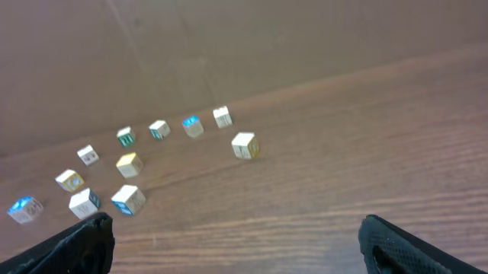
Is the gripper going to be short of the pale block located at (x=127, y=199) even after moving 9 cm in the direction it points? True or false?
True.
Which way is the pale block located at (x=127, y=199) from the gripper, left or right?
My answer: left.
